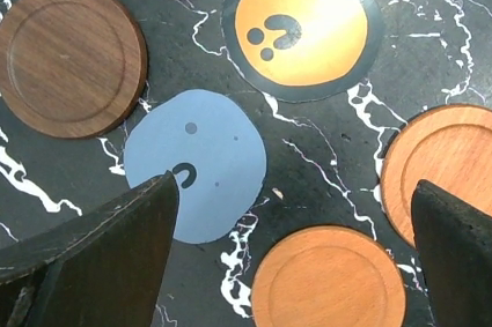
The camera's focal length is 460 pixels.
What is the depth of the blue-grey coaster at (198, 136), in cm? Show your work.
Actual size ≈ 7.9 cm
Edge pixels: (154, 110), (242, 214)
Size in the image = √((242 − 154)² + (214 − 110)²) = 136 px
Distance from the camera = focal length × actual size ÷ size in the image = 460 × 7.9 ÷ 136 = 26.7 cm
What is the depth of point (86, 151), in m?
0.268
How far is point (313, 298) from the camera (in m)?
0.265
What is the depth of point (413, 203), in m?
0.147
